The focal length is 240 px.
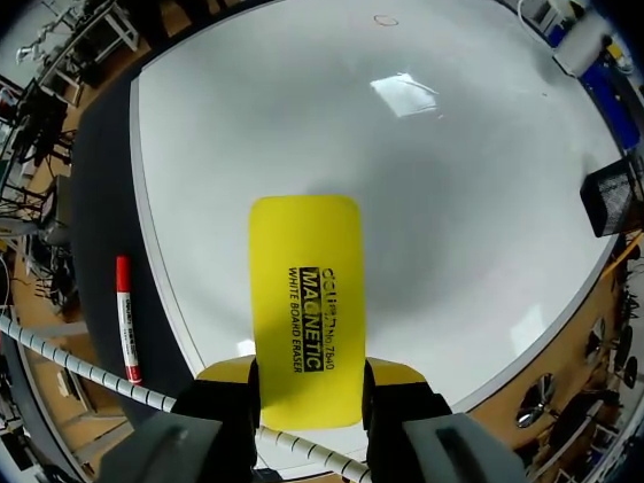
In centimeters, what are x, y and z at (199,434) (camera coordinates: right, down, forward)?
(-3.1, 4.9, 4.1)

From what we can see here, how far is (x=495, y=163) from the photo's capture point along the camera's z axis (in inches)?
7.17

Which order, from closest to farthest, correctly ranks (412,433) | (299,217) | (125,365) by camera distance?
(412,433)
(299,217)
(125,365)

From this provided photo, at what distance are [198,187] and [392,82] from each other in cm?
21.4

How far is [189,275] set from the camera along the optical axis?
0.182 meters

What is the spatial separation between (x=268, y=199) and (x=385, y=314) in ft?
0.406

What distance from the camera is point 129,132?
216mm

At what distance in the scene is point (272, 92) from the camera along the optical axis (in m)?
0.204

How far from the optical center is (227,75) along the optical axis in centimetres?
21.4

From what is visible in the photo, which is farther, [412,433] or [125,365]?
[125,365]

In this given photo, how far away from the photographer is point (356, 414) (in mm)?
82

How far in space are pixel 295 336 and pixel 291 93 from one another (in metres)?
0.215

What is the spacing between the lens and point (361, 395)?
84mm

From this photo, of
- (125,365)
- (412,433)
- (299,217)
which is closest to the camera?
(412,433)

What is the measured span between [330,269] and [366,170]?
0.119m

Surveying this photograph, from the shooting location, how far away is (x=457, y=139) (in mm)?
187

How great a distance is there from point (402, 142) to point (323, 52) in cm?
14.5

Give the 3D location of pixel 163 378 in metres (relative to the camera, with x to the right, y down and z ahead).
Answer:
(-0.157, 0.134, 0.174)

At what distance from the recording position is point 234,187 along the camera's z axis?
0.626 feet

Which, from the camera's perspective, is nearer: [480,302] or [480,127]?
[480,302]

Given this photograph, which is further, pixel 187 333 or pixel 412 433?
pixel 187 333

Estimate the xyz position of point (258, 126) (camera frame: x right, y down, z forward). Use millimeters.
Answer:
(-56, -106, 198)

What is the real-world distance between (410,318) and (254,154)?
0.185 metres
